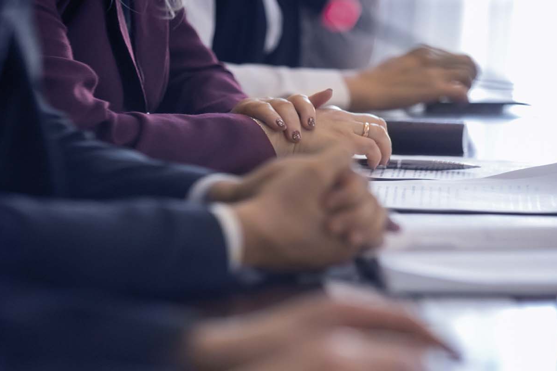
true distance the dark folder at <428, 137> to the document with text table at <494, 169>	0.18 metres
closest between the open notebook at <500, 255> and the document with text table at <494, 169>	the open notebook
